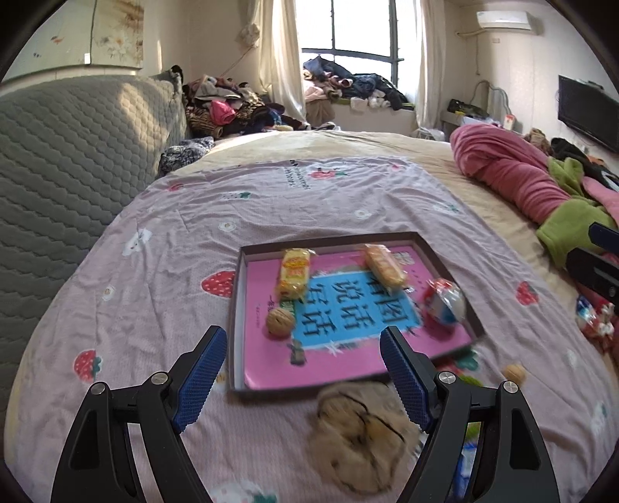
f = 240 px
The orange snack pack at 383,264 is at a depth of thirty-three centimetres.
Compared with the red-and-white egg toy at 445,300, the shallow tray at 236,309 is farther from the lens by four centimetres.
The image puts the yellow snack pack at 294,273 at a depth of thirty-three centimetres.
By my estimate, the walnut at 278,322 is twenty-seven centimetres from the camera.
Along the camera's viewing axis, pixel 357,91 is two hundred sixteen centimetres out.
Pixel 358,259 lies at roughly thirty-eight centimetres from the camera.
